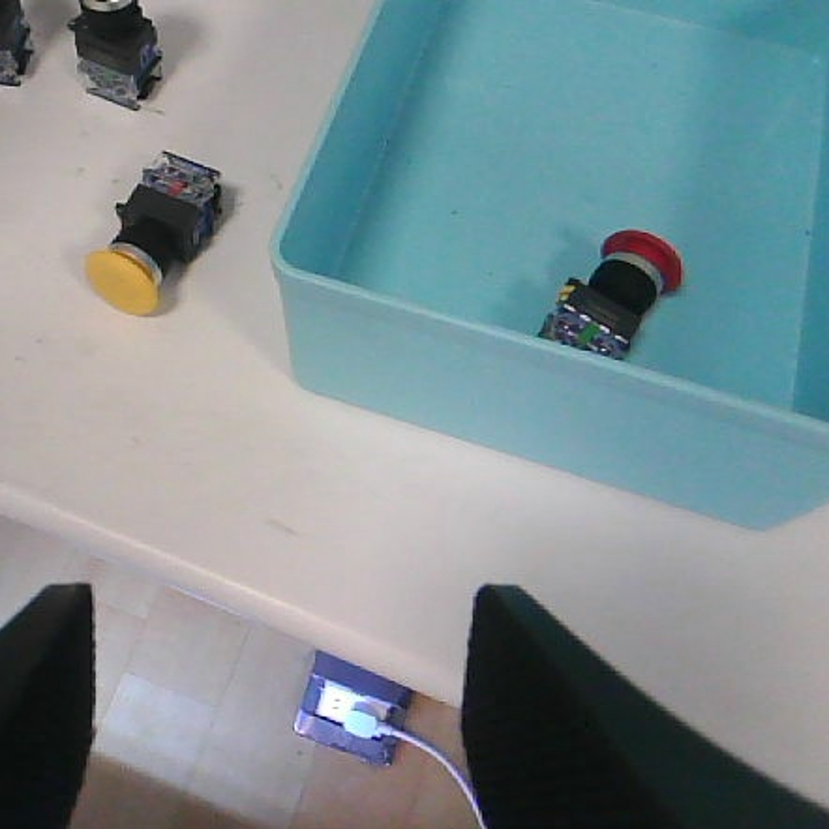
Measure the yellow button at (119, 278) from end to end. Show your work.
True size ≈ 3.8 cm
Edges: (91, 255), (157, 308)
Apparent size = √((157 − 91)² + (308 − 255)²) = 85 px
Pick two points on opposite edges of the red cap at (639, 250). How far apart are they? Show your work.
True size ≈ 3.7 cm
Edges: (613, 235), (682, 276)
Apparent size = √((682 − 613)² + (276 − 235)²) = 80 px
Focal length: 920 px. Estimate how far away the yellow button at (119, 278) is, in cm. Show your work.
Depth = focal length × true size ÷ apparent size = 920 × 3.8 ÷ 85 = 41.1 cm
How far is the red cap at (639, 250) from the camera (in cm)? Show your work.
Depth = focal length × true size ÷ apparent size = 920 × 3.7 ÷ 80 = 42.5 cm
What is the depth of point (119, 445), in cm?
41.3
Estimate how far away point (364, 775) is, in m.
1.085
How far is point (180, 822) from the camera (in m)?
1.051
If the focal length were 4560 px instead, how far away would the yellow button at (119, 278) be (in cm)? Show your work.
Depth = focal length × true size ÷ apparent size = 4560 × 3.8 ÷ 85 = 203.9 cm
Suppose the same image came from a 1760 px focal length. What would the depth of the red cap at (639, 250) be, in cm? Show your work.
Depth = focal length × true size ÷ apparent size = 1760 × 3.7 ÷ 80 = 81.4 cm
